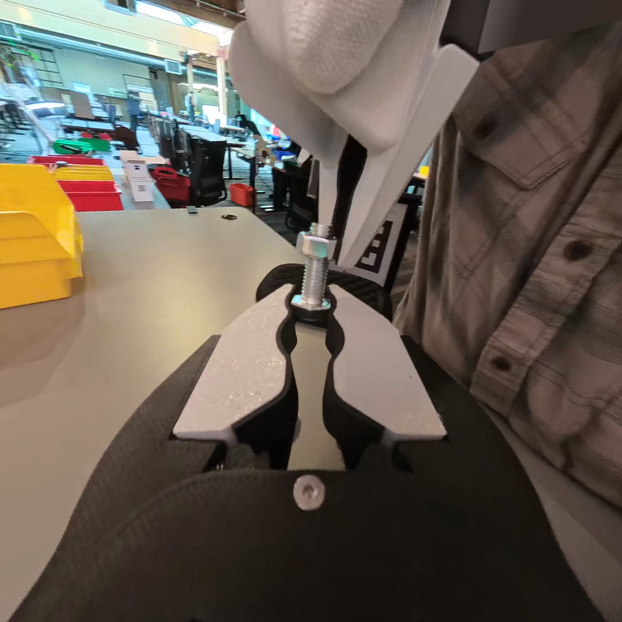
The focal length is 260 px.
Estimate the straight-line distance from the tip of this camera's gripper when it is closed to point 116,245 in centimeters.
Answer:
42.8

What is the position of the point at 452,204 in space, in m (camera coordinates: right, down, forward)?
(0.127, -0.096, 0.235)

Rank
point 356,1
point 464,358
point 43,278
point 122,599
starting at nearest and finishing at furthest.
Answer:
1. point 122,599
2. point 356,1
3. point 464,358
4. point 43,278

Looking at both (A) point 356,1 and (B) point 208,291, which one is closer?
(A) point 356,1

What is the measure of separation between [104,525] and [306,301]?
80 millimetres

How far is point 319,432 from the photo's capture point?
211 millimetres

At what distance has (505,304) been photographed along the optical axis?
0.213m

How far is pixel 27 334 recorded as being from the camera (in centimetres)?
25.3

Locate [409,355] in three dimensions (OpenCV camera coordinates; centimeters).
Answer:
(3.2, 1.4, 8.5)

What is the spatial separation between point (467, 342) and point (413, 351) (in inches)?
7.75

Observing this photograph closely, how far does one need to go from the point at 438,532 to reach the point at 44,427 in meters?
0.262

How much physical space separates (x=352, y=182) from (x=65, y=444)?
248 mm

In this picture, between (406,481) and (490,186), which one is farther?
(490,186)

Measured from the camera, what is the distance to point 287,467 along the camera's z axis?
0.186 m

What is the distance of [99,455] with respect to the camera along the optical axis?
0.585 ft

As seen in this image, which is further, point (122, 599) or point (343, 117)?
point (343, 117)

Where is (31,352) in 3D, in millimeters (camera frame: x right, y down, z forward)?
(-254, 38, 237)

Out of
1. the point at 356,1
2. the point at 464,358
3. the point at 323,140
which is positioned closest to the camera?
the point at 356,1

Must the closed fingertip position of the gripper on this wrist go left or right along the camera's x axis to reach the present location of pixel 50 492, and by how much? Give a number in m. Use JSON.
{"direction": "left", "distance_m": 0.159}

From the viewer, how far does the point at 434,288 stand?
27.8cm

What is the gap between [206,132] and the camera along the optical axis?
4509 mm

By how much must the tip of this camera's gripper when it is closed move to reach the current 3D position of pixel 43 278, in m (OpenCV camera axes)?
(-0.285, -0.024, 0.135)

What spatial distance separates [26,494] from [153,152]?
16.742 feet

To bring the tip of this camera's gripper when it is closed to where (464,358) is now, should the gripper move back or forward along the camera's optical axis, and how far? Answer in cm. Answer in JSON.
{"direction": "forward", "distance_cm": 11.4}

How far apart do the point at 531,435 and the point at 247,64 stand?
30.7 cm

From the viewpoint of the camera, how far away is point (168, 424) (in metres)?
0.065

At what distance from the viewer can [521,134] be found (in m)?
0.174
